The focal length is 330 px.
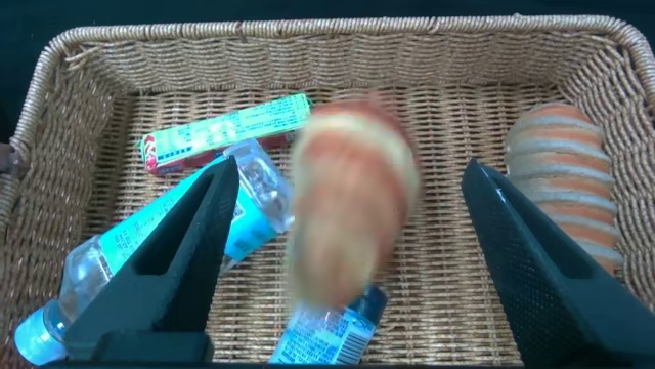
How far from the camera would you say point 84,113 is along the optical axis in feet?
0.81

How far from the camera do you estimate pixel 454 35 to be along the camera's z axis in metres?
0.23

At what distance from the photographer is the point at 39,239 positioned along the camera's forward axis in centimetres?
20.7

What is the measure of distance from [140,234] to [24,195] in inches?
3.24

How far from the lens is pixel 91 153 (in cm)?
25.3

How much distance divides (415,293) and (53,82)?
0.28 meters

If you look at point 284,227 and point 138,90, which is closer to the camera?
point 284,227

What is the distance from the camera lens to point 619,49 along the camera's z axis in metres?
0.22

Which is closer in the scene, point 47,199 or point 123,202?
point 47,199

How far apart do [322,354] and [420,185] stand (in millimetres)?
138

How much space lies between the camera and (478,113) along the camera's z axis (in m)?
0.27

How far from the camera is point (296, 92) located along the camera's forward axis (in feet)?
0.91

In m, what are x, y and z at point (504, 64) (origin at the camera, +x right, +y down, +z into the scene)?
(0.138, -0.095, 0.254)

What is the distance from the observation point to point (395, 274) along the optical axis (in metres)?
0.23

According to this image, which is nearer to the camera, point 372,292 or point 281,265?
point 372,292

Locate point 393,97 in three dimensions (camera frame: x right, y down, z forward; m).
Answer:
(0.056, -0.073, 0.272)

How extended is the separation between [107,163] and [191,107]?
79 millimetres
